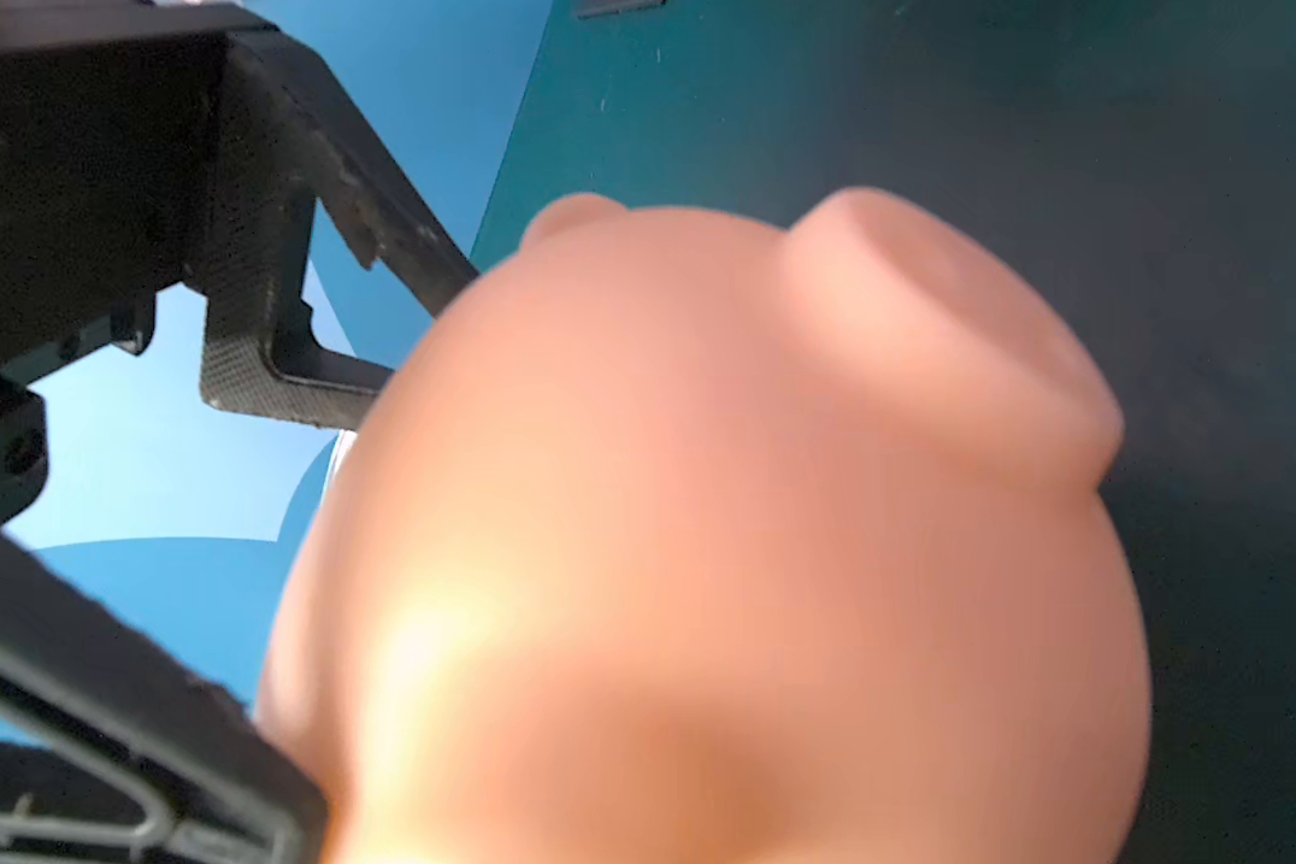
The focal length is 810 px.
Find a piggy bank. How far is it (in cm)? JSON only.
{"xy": [706, 645], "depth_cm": 6.9}
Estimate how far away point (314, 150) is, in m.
0.14
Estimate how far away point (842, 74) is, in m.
0.21
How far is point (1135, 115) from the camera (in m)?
0.13
